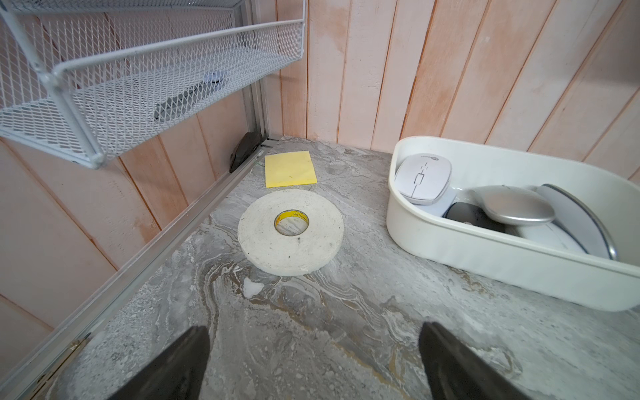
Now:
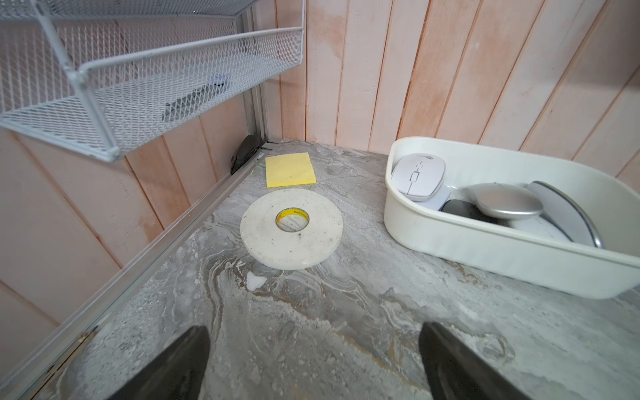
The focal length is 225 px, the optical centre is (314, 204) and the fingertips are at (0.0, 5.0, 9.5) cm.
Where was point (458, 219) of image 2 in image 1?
[463, 226]
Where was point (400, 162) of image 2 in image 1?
[404, 163]
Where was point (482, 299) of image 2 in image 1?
[488, 309]
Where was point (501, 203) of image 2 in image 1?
[509, 209]
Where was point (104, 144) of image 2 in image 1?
[86, 150]
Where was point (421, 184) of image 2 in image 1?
[425, 187]
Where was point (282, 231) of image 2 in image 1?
[281, 235]
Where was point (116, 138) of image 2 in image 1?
[99, 143]
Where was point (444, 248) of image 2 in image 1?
[448, 255]
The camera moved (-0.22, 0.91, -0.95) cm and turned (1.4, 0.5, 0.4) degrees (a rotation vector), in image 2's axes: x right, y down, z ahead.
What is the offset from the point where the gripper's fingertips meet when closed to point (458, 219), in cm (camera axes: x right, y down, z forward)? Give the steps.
Same point in image 1: (463, 226)
Lens distortion: small
With the camera's turn undone = (463, 226) rotated by (-1.4, -0.5, -0.4) degrees = (461, 230)
Parallax in y = 230 − 219 = 11 px
Pixels from centre = 230 − 204 = 26 px
Depth = (focal length × move down − pixels from centre × move ahead) ÷ parallax = (225 × 0.91 − 26 × (-0.95)) ÷ 11 = (204.75 − (-24.7)) ÷ 11 = 229.45 ÷ 11 = 20.9 cm
Right of the camera ≈ 13.5 cm
Down from the camera ≈ 1.3 cm
From the fingertips = (right, down, depth) − fingertips = (13.5, 1.3, 20.9) − (0.0, 5.0, 9.5) = (13.5, -3.7, 11.4) cm
If I closed now, would that point be between the fingertips? no
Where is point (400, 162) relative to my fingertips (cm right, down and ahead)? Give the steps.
Same point in image 1: (404, 163)
Lens distortion: small
With the camera's turn undone = (404, 163) rotated by (-1.4, -0.5, -0.4) degrees = (401, 168)
Parallax in y = 168 − 162 = 6 px, too small to triangulate
Depth by eye ≈ 29.9 cm
Right of the camera ≈ 11.5 cm
Down from the camera ≈ -5.2 cm
From the fingertips = (right, down, depth) − fingertips = (11.5, -5.2, 29.9) − (0.0, 5.0, 9.5) = (11.5, -10.2, 20.4) cm
If I closed now, would that point be between the fingertips? no
